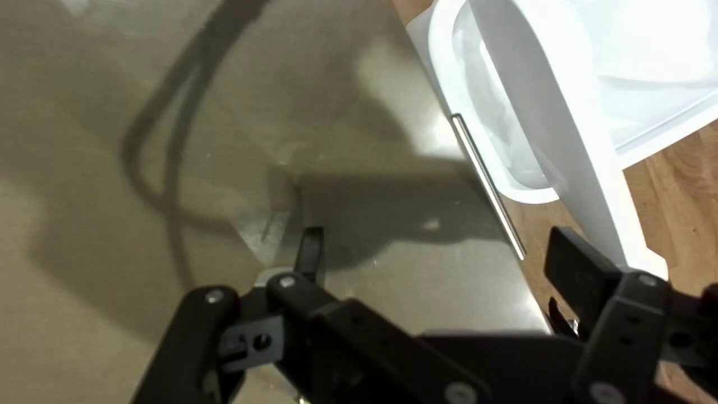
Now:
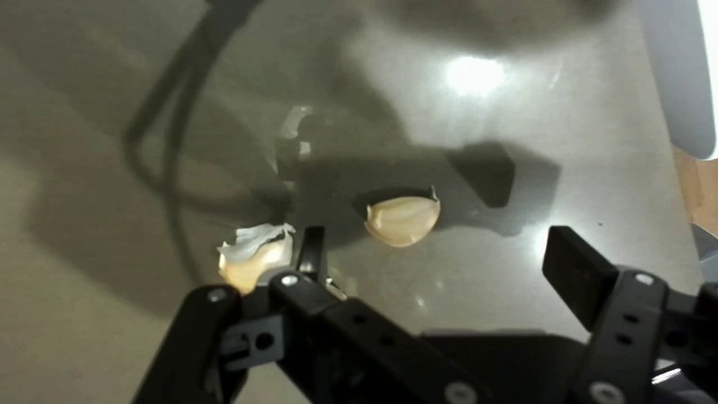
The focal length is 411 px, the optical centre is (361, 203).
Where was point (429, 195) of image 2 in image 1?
hidden
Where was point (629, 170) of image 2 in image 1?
hidden
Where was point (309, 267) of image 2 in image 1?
on the gripper
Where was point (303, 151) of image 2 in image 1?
hidden
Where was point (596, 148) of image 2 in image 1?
hidden
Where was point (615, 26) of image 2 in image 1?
[497, 267]
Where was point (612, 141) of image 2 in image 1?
hidden
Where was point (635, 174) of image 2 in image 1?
hidden
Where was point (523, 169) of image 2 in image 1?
hidden
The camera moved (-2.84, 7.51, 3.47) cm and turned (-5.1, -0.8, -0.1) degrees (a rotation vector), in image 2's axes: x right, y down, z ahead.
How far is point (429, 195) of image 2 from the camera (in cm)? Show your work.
In image 1: hidden, so can't triangulate
Depth ≈ 17.3 cm
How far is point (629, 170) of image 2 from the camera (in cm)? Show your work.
In image 1: hidden, so can't triangulate
Depth ≈ 17.1 cm
